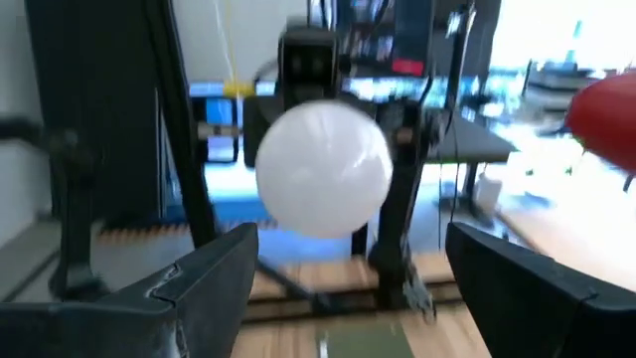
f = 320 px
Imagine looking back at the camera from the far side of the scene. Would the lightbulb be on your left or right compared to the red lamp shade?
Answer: right
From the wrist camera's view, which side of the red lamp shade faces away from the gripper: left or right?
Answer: right
